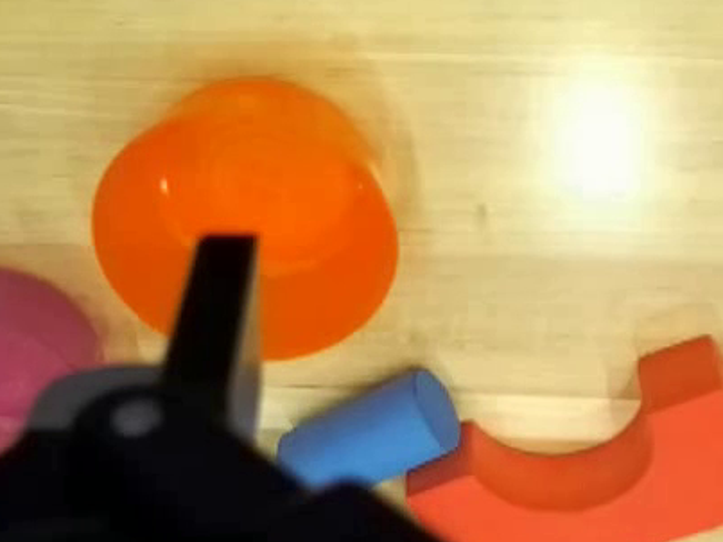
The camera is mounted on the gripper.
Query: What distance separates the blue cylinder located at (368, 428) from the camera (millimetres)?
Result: I'd say 578mm.
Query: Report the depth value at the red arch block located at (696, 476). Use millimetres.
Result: Roughly 571mm.
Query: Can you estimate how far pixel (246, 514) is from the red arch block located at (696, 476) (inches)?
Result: ~19.8in
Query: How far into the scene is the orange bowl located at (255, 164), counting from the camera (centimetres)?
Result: Somewhere near 53.3cm.
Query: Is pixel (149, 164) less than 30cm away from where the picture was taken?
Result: no
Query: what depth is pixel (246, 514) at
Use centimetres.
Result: I'd estimate 9.7cm.
